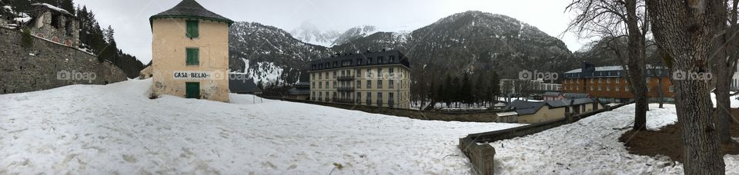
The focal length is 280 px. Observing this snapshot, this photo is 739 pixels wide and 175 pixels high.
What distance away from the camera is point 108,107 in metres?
10.2

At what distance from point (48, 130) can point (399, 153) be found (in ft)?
28.9

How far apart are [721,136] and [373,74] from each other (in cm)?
4264

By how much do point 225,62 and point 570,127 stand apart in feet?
66.9

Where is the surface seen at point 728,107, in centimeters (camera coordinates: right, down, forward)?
(980, 54, 763)

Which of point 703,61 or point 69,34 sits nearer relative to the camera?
point 703,61

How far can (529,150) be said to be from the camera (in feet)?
27.3

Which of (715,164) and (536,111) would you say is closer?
(715,164)

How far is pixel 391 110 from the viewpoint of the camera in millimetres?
20594

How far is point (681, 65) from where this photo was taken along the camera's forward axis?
392 centimetres

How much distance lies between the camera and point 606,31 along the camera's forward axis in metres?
11.0

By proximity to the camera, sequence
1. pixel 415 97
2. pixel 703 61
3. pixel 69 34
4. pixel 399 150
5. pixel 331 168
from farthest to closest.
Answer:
pixel 415 97, pixel 69 34, pixel 399 150, pixel 331 168, pixel 703 61

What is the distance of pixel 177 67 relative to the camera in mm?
18672

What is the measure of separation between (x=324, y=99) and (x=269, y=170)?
2044 inches

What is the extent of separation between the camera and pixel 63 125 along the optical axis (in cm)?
732

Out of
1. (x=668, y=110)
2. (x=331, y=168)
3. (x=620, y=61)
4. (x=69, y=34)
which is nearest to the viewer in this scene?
(x=331, y=168)

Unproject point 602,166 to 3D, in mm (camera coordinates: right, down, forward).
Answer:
(5550, 1880, 6660)

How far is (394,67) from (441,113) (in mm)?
25021

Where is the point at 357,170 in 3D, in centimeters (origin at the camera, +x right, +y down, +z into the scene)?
(-29, 200, 669)

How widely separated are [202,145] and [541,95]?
3241 inches

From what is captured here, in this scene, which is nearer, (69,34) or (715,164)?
(715,164)

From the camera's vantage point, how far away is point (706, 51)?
3.83 m

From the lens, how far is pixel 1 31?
1274 centimetres
